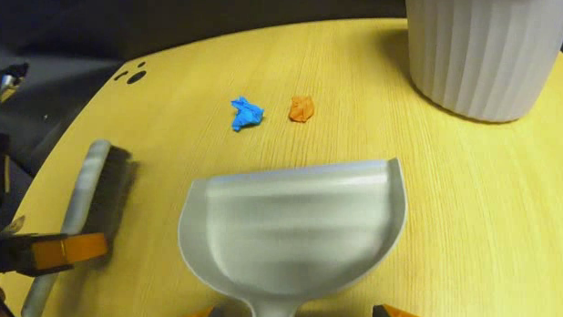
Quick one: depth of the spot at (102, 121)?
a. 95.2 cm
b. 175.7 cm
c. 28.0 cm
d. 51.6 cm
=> d. 51.6 cm
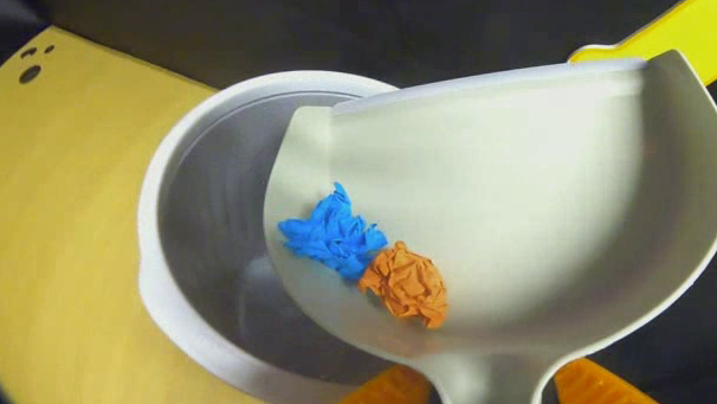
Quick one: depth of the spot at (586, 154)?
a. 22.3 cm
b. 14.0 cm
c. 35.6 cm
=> b. 14.0 cm
